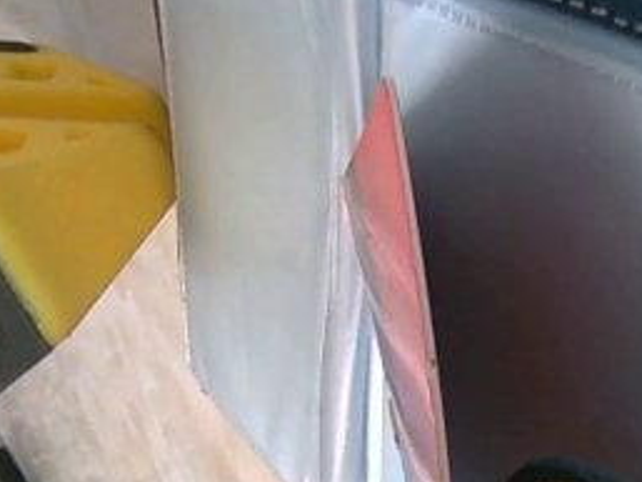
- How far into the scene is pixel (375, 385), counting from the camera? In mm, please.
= 148
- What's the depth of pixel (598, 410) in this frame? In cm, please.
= 10.1
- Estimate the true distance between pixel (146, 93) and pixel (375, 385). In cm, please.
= 8.4
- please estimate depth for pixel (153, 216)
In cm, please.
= 19.2
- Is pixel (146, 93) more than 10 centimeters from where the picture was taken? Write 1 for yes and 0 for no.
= 1
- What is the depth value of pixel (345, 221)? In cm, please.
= 13.7
